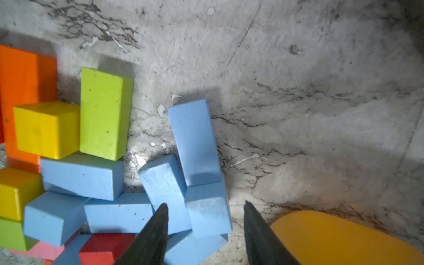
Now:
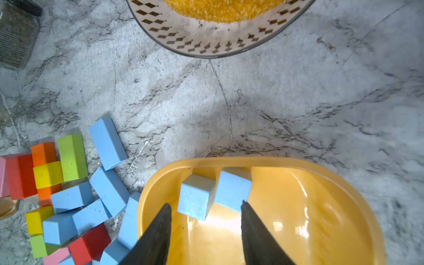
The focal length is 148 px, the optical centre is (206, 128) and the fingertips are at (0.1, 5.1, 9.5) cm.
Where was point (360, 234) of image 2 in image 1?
out of view
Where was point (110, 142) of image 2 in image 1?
[208, 135]
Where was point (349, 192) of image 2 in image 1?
out of view
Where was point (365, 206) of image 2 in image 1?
out of view
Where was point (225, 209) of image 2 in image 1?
out of view
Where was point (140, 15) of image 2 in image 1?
out of view
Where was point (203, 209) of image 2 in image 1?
out of view
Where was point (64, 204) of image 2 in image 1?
[71, 185]
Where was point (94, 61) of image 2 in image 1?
out of view
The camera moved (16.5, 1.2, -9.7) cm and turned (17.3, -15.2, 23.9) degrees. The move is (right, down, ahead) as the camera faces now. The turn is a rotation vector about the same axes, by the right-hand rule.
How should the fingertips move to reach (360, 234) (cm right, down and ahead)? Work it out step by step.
In image 1: out of view, so can't triangulate
Depth ≈ 9.2 cm
Right of the camera ≈ 9.6 cm
Down from the camera ≈ 6.2 cm
From the fingertips = (right, down, depth) - fingertips = (9.6, 6.2, 9.2) - (0.1, 5.1, 9.5) = (9.5, 1.1, -0.3) cm
If I closed now, would that point be between the fingertips? no
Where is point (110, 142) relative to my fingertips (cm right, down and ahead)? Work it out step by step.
In image 1: (208, 135)
Lens distortion: small
With the camera's turn undone = (208, 135) rotated by (-17.3, 15.2, -23.9) degrees = (262, 172)
Parallax in x = 262 - 110 = 152 px
Pixels from centre = 262 - 206 = 56 px
Depth = (focal length × move right - pixels from centre × move ahead) / parallax = (148 × 16.5 - 56 × (-9.7)) / 152 = (2442 - (-543.2)) / 152 = 2985.2 / 152 = 19.6 cm
Right of the camera ≈ -12.8 cm
Down from the camera ≈ 1.7 cm
From the fingertips = (right, down, depth) - fingertips = (-12.8, 1.7, 19.6) - (0.1, 5.1, 9.5) = (-12.9, -3.4, 10.1) cm
If I closed now, would that point be between the fingertips? no
